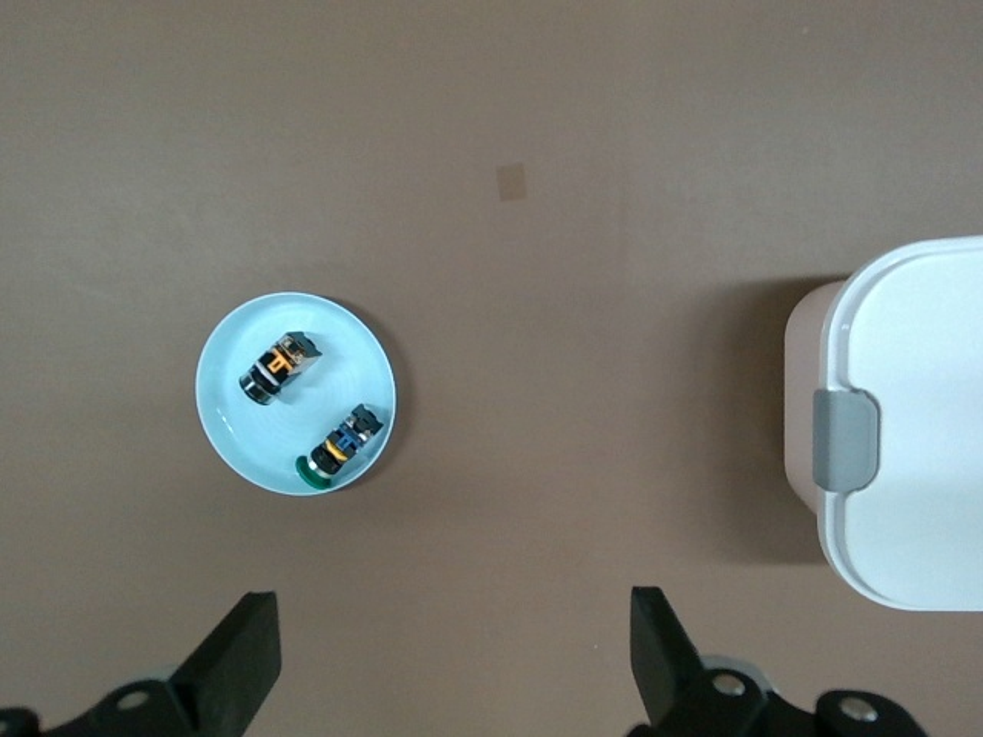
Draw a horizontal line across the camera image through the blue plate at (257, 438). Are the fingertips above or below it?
below
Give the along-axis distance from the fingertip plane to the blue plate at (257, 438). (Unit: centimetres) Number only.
39
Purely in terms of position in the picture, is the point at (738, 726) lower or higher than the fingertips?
lower
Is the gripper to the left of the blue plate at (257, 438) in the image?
no
